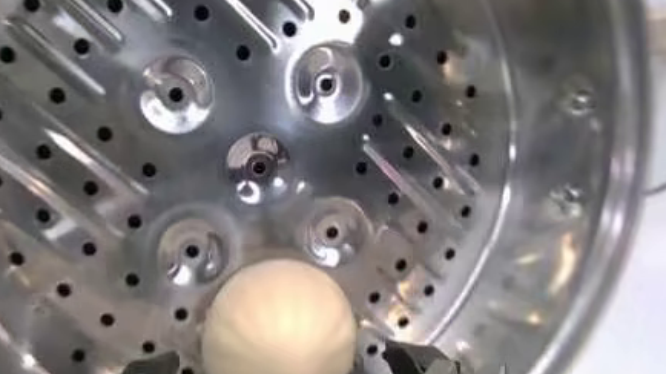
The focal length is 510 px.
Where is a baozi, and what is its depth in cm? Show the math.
Pixel: (276, 330)
Opposite edges: (204, 331), (356, 331)
Apparent span = 356 - 204 = 152 px
Physical span ~ 7.7 cm
Depth = focal length * physical span / apparent span = 510 * 7.7 / 152 = 25.8 cm
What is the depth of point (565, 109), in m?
0.235
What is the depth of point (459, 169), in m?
0.268
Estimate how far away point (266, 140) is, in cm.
24.2
